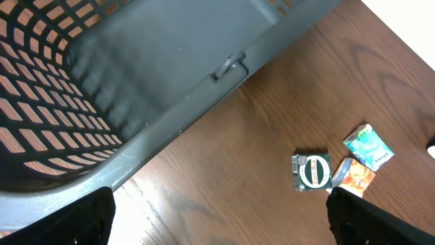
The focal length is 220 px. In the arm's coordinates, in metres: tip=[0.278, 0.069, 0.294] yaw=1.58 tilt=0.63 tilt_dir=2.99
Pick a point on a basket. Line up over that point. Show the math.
Basket: pixel (170, 75)
Going straight down, the gripper lands at: (197, 171)
Error right in the image ≈ -0.051 m
Error up in the image ≈ 0.159 m
Image right, in the arm's axes = (cos(yaw), sin(yaw)) = (cos(1.58), sin(1.58)) = (-0.009, 1.000)
Image up, in the arm's axes = (-sin(yaw), cos(yaw)) = (-1.000, -0.009)
Move = error right · image right + error up · image up = -0.051 · (-0.009, 1.000) + 0.159 · (-1.000, -0.009) = (-0.159, -0.052) m
Goal = tip + move = (0.278, 0.069) + (-0.159, -0.052) = (0.119, 0.017) m
Distance to move = √((-0.159)² + (-0.052)²) = 0.167 m
Lined up before moving (within 0.02 m)? 0.167 ≥ 0.02, so no
